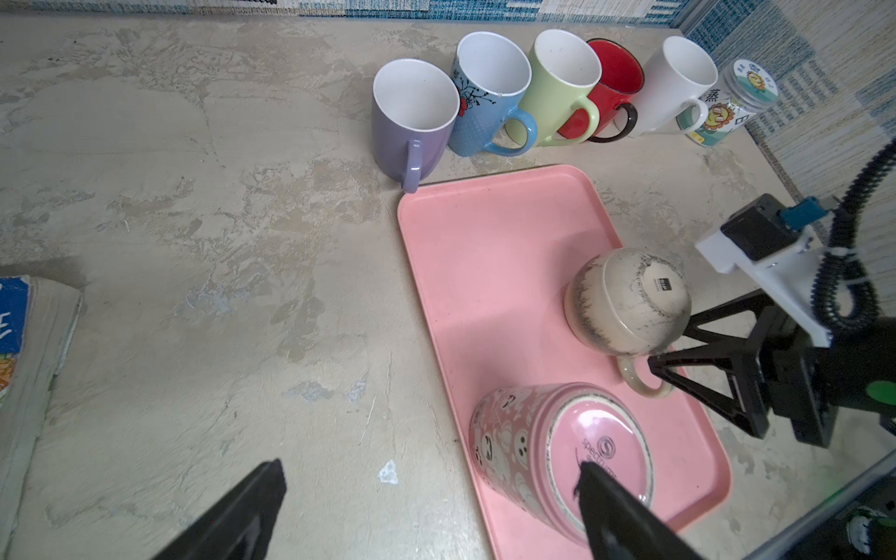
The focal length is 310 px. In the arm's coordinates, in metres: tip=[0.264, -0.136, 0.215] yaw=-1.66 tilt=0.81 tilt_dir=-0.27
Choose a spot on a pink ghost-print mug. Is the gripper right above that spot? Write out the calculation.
Pink ghost-print mug: pixel (557, 451)
Going straight down, the gripper lands at: (383, 407)
Error right in the image ≈ 0.097 m
Error up in the image ≈ -0.018 m
Image right, in the arm's axes = (cos(yaw), sin(yaw)) = (cos(-1.66), sin(-1.66)) = (-0.089, -0.996)
Image up, in the arm's axes = (-sin(yaw), cos(yaw)) = (0.996, -0.089)
Move = error right × image right + error up × image up = 0.097 × (-0.089, -0.996) + (-0.018) × (0.996, -0.089) = (-0.027, -0.095) m
New position = tip + move = (0.264, -0.136) + (-0.027, -0.095) = (0.237, -0.231) m
Distance to move = √((-0.027)² + (-0.095)²) = 0.099 m
Lined up (within 0.02 m)? 0.099 ≥ 0.02, so no
